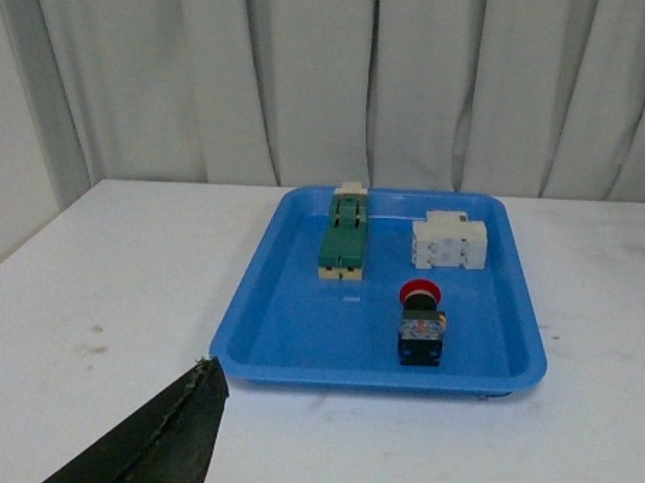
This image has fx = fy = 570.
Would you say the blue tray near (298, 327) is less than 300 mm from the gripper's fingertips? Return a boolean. false
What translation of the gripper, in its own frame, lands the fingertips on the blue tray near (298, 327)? left by 95 mm, down by 253 mm, forward by 335 mm
